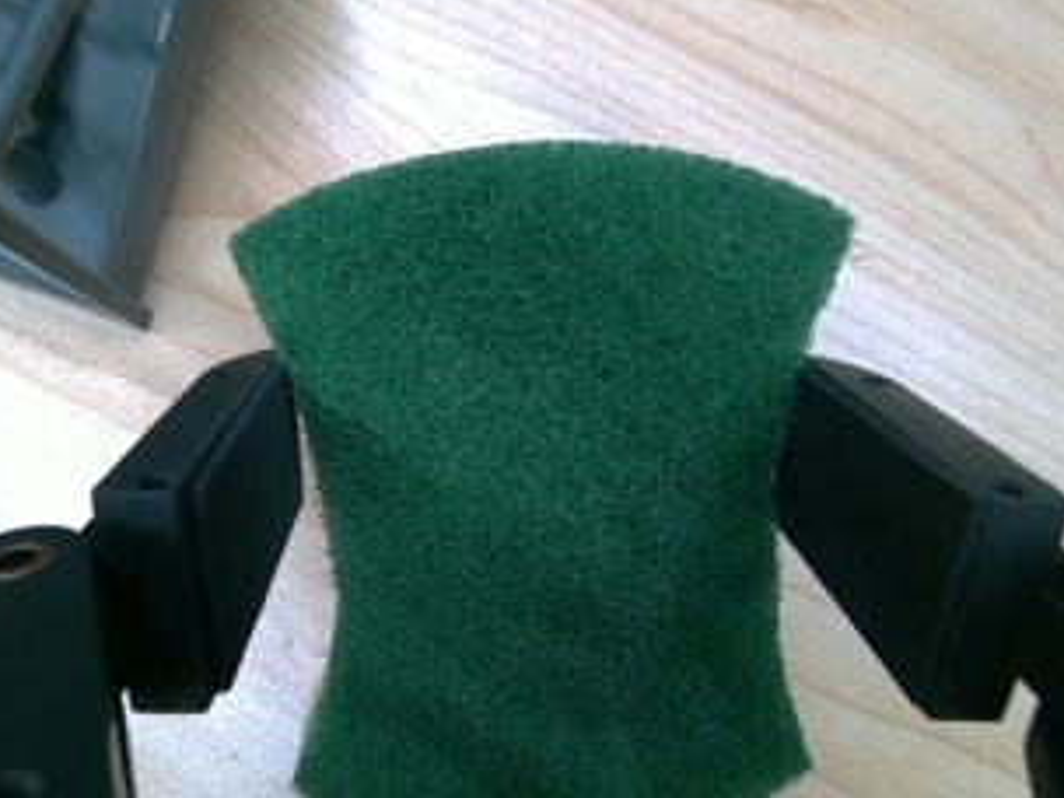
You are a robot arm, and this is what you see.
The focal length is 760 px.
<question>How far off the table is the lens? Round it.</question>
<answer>15 centimetres</answer>
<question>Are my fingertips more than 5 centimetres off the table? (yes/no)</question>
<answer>no</answer>
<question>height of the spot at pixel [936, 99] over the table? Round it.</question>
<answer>0 centimetres</answer>
